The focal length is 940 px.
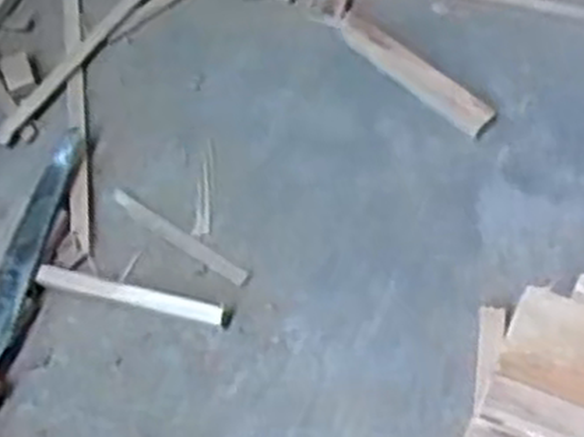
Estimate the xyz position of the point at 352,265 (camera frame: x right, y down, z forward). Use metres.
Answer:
(0.058, 0.045, 0.889)

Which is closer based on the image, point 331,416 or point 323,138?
point 331,416

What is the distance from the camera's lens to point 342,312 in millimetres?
865

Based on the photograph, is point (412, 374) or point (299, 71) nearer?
point (412, 374)

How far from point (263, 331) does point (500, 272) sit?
22.7cm

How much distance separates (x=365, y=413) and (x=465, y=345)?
10.9cm

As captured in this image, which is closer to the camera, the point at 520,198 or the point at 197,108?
the point at 520,198

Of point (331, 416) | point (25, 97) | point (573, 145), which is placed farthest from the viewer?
point (25, 97)

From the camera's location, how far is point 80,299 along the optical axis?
2.979 feet

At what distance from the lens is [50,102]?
39.77 inches

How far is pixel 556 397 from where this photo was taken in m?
0.641

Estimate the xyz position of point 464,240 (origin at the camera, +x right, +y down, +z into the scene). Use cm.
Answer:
(16.4, 2.1, 88.1)

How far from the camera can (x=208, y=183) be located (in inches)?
36.97

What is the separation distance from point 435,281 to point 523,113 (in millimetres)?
202

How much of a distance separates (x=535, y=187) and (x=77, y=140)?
46.3cm

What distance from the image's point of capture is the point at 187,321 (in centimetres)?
88.3

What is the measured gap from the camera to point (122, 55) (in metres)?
1.029

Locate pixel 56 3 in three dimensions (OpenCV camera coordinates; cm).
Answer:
(-25.8, -23.7, 107.3)

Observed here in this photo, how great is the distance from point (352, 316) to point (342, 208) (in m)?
0.114

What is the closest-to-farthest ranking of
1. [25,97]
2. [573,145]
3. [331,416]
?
[331,416], [573,145], [25,97]

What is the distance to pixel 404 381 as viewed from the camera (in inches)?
32.61

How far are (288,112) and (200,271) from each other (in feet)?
0.629

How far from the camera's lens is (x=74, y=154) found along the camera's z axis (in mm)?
971
